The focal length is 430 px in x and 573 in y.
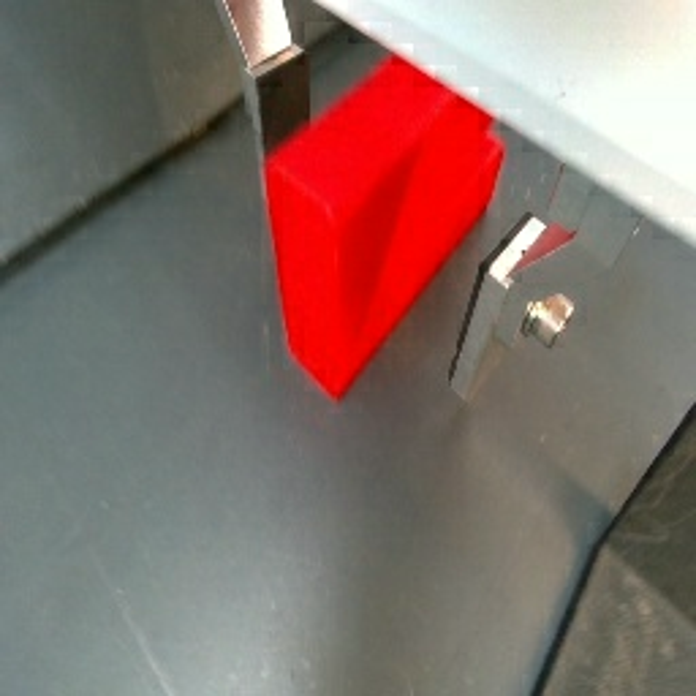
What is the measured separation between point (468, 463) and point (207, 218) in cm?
13.1

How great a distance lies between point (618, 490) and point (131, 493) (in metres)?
0.15

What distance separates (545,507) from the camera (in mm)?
130

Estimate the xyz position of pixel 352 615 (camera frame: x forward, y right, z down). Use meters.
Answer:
(0.118, 0.003, 0.055)

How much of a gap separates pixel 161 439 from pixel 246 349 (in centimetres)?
3.7

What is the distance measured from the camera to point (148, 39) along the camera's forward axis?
0.613 feet

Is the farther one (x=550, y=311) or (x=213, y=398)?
(x=213, y=398)

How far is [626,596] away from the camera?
0.11 metres

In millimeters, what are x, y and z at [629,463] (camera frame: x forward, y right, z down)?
(137, 94, 27)

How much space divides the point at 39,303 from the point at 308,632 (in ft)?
0.46

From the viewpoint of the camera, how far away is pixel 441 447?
139 mm

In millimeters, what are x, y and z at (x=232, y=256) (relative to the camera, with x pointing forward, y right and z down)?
(176, -44, -29)

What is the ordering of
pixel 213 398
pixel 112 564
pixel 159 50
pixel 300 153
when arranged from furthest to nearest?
pixel 159 50
pixel 213 398
pixel 112 564
pixel 300 153

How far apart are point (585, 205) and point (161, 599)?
0.13 metres

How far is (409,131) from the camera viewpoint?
108 mm

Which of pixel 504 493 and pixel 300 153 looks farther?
pixel 504 493

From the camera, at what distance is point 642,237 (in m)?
0.18

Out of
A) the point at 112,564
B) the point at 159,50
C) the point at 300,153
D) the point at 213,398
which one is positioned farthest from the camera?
the point at 159,50

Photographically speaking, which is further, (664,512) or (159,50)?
(159,50)

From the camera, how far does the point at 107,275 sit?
0.17 metres

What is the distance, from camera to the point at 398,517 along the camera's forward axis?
0.13 metres

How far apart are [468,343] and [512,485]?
3.8 centimetres

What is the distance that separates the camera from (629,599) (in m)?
0.11
